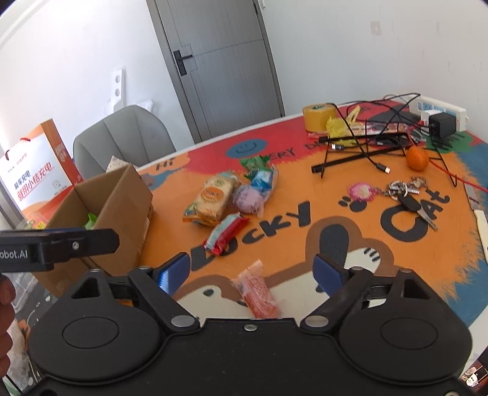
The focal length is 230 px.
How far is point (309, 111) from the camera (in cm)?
47.7
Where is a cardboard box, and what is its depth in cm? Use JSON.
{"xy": [122, 195], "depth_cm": 28.6}
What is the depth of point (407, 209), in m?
0.256
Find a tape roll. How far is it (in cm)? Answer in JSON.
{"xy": [319, 117], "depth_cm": 46.7}
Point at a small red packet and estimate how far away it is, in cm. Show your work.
Pixel: (258, 292)
Edge pixels: (242, 298), (269, 288)
Size in the image = √((269 − 242)² + (298 − 288)²) = 29 px
True size ≈ 2.7 cm
Depth = focal length × true size ÷ size in the image = 230 × 2.7 ÷ 29 = 21.4 cm
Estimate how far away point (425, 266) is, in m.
0.188
